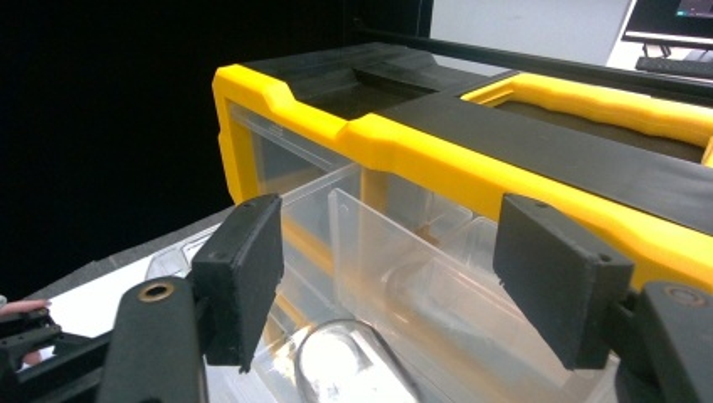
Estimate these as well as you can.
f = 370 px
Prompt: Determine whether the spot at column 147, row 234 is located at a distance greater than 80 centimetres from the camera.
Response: Yes.

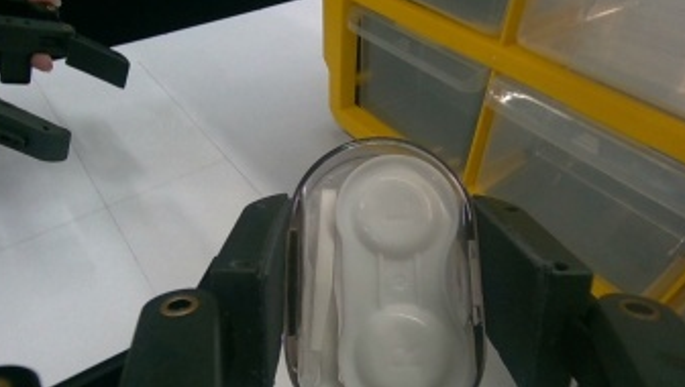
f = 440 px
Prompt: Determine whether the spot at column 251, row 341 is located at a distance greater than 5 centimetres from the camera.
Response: Yes.

